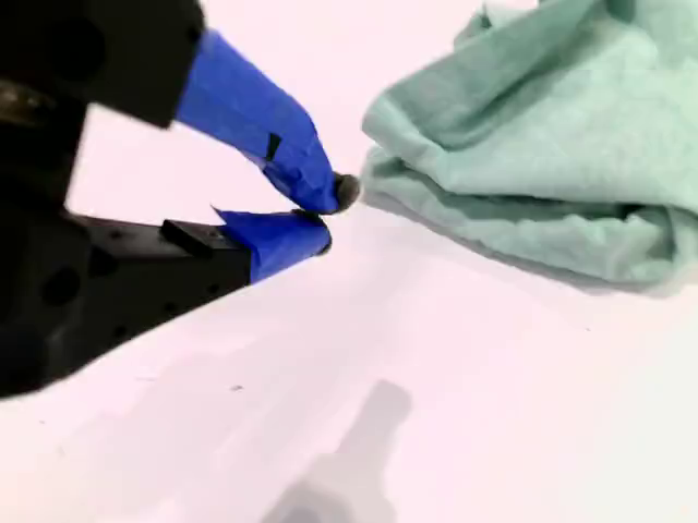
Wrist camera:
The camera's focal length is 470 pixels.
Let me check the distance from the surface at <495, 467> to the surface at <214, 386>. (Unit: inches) 5.7
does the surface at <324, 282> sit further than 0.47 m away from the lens no
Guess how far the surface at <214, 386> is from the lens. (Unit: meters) 0.230
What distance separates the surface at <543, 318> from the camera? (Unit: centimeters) 16.1
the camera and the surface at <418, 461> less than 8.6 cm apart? no
